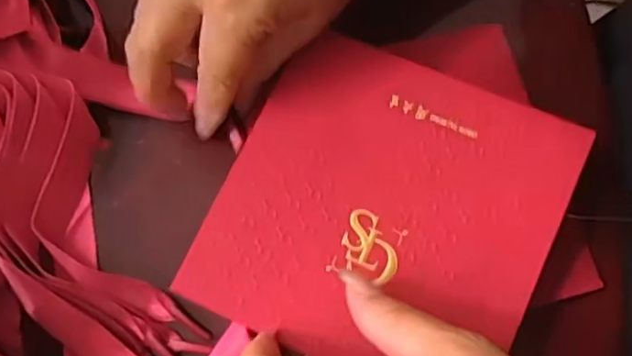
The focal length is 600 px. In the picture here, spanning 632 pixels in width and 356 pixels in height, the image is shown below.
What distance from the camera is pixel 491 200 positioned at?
25.7 centimetres

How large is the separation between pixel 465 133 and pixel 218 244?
0.119 m

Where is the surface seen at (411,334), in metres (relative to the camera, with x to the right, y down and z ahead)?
(0.033, 0.054, 0.207)

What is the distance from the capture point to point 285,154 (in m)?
0.271

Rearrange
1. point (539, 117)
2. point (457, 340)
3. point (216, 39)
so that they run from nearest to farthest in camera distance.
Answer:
point (457, 340) → point (216, 39) → point (539, 117)

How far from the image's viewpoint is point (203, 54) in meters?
0.250

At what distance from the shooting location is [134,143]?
0.978 feet

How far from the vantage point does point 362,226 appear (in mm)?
260

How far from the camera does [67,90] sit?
283mm

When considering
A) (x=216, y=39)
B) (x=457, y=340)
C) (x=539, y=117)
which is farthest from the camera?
(x=539, y=117)

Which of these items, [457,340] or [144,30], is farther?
[144,30]

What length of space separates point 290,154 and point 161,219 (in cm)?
7.0

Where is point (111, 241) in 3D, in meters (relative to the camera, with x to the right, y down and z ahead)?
(-0.096, 0.030, 0.281)

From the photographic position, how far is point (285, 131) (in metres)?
0.275

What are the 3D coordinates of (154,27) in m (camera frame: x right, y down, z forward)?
(-0.064, -0.059, 0.240)

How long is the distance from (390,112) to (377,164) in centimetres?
2.5

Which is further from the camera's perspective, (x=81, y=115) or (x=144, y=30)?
(x=81, y=115)

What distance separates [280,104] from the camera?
279mm

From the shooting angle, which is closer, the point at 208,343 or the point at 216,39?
the point at 216,39

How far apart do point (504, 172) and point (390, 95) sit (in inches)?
2.39

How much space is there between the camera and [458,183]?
0.261 m

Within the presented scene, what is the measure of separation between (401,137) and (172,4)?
4.42 inches

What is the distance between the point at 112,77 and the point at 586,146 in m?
0.222
